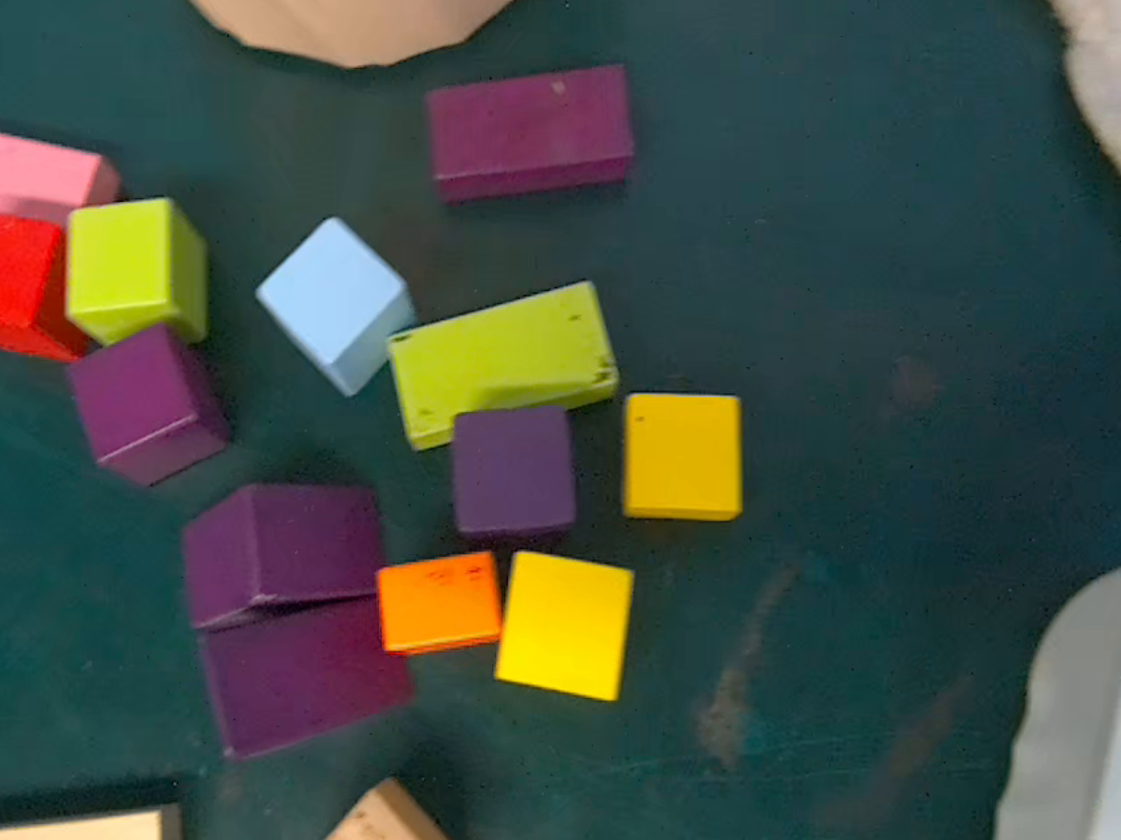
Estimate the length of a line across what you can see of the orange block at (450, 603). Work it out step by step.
True size ≈ 3.0 cm
Edge pixels: (381, 613), (500, 596)
Size in pixels = sqrt((500 - 381)^2 + (613 - 596)^2) = 120 px
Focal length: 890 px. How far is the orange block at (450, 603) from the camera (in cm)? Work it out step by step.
Depth = focal length * true size / size in pixels = 890 * 3.0 / 120 = 22.2 cm
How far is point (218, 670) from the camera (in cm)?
22.1
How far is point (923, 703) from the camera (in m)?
0.24
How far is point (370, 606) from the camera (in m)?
0.26
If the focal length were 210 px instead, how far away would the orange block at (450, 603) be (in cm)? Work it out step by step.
Depth = focal length * true size / size in pixels = 210 * 3.0 / 120 = 5.2 cm
